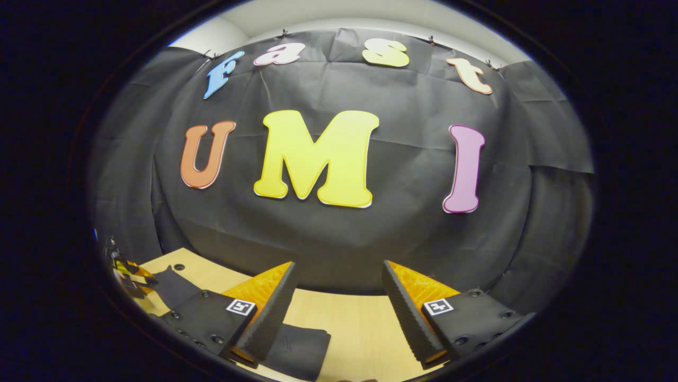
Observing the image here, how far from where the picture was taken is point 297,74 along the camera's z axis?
20.13 inches

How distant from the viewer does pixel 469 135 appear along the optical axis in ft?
1.335

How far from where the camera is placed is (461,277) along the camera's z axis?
21.07 inches

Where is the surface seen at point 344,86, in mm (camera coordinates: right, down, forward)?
(16, -449, 502)

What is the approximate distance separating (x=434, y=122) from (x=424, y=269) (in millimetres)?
599

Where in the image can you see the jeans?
(299, 347)

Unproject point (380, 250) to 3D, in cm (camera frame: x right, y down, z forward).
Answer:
(12.9, 20.1, 50.5)

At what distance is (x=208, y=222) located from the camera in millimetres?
539

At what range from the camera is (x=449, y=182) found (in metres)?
0.446

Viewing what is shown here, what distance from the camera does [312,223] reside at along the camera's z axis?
507 millimetres

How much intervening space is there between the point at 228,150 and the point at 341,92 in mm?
490

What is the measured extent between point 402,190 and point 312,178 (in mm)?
272

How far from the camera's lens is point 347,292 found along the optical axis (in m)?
0.563

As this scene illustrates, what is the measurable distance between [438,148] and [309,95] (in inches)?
19.14

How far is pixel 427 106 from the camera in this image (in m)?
0.474
